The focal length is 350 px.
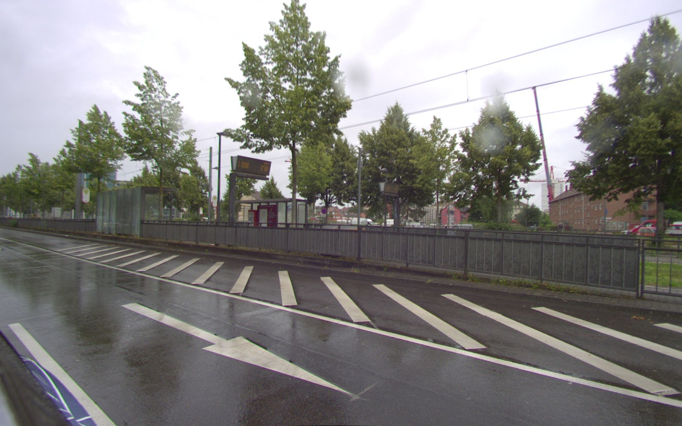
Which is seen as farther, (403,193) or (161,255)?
(403,193)

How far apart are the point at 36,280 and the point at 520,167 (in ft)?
93.5

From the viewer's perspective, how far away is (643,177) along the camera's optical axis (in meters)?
22.7

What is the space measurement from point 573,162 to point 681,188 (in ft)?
20.8

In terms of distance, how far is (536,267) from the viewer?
671cm

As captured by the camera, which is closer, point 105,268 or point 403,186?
point 105,268

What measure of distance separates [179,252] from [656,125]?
84.7ft

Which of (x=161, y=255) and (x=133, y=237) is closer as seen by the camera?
(x=161, y=255)

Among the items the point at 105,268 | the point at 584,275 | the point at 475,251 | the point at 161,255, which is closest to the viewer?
the point at 584,275

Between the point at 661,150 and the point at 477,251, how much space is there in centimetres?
2269

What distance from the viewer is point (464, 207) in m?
31.3

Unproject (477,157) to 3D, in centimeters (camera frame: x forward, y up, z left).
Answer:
(2837, 425, -1136)

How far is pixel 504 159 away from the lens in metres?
27.8

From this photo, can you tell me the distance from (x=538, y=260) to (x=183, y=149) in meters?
16.5

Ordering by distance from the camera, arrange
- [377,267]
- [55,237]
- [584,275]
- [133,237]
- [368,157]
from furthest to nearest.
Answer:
[368,157] → [55,237] → [133,237] → [377,267] → [584,275]

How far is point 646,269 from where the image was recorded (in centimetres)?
569

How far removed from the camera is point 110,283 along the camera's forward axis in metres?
8.12

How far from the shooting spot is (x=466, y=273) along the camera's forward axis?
774 centimetres

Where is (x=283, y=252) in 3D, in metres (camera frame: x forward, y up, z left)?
(11.52, -1.29, 1.68)

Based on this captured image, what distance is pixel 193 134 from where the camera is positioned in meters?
18.4

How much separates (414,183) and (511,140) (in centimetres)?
863

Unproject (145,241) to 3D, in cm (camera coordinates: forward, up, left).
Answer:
(1791, -146, 963)

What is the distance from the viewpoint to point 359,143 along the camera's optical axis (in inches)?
1405
